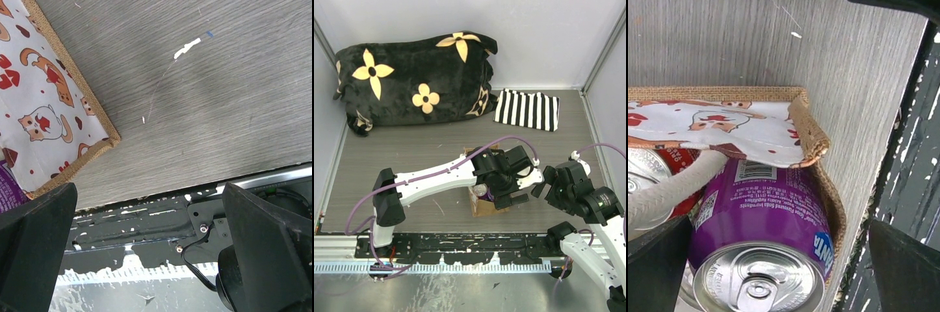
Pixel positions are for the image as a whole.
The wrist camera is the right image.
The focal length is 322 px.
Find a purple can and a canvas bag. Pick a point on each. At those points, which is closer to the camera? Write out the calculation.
Purple can: at (760, 252), depth ~ 12.5 cm
Canvas bag: at (810, 129), depth ~ 16.7 cm
Compare the depths: 12.5 < 16.7
Answer: purple can
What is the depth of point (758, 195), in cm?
13.7
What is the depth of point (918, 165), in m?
0.288
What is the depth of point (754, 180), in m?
0.144
